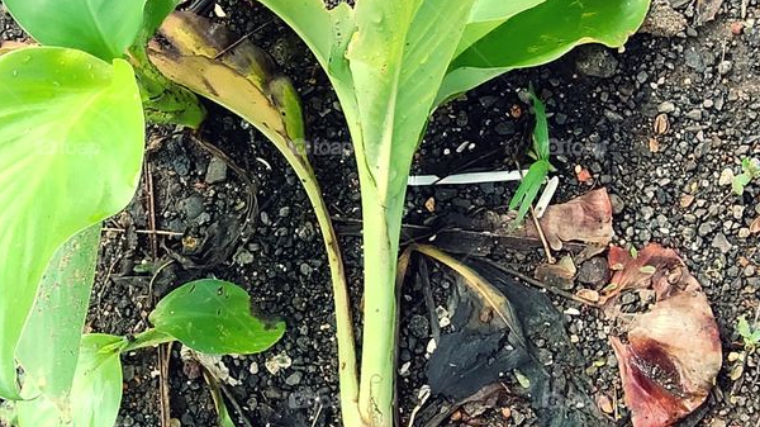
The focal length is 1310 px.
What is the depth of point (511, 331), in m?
0.783
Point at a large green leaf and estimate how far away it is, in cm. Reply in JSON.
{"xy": [413, 23], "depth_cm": 64.6}
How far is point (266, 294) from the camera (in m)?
0.803
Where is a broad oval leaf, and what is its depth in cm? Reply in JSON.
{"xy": [14, 190], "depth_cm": 61.2}
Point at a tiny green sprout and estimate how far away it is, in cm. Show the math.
Position in the image: (536, 157)
Opposite edges: (523, 221), (540, 98)
Apparent size = sqrt((540 - 523)^2 + (221 - 98)^2) = 124 px
Actual size ≈ 7.4 cm
Distance = focal length * actual size / apparent size = 1310 * 7.4 / 124 = 78.2 cm
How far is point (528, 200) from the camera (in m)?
0.788
